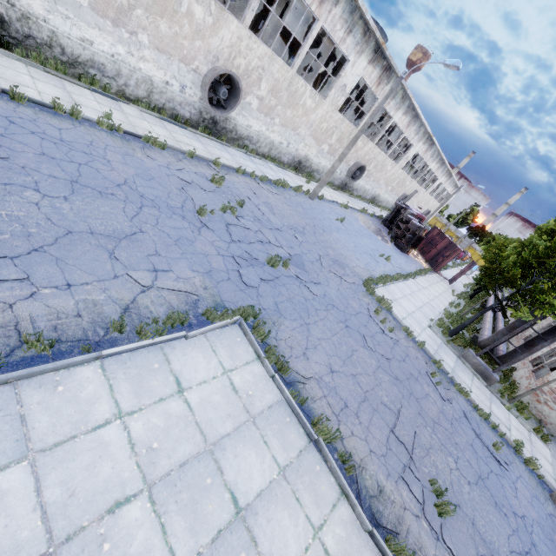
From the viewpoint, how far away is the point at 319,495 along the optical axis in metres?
4.95

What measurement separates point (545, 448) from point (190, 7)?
80.5 ft

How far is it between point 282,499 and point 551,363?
19.6 metres

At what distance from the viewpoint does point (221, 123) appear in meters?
16.6

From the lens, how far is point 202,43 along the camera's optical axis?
42.8 ft

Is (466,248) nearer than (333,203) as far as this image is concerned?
No

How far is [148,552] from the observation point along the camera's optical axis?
328cm

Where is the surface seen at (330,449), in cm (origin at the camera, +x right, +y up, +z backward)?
(109, -357, -579)

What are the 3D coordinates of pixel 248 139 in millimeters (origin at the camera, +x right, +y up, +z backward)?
(-1947, 9268, -18594)

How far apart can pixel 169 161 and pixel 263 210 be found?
14.3 ft

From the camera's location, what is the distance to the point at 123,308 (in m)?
5.33

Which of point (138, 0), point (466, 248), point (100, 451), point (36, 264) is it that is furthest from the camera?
point (466, 248)

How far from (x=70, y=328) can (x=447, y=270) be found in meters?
39.2

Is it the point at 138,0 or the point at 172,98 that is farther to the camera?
the point at 172,98

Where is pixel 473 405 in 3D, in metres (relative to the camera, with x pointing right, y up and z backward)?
(7.87, -5.13, -11.21)

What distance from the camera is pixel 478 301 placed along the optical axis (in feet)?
94.1

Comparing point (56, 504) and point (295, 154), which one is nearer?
point (56, 504)

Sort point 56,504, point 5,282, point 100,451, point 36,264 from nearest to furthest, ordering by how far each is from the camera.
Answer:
point 56,504 → point 100,451 → point 5,282 → point 36,264

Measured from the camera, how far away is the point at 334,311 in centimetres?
1012

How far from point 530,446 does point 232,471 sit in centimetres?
1402

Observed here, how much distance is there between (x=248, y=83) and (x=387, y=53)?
10916 millimetres

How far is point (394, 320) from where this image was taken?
12.9 metres

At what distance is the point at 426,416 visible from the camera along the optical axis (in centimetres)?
873
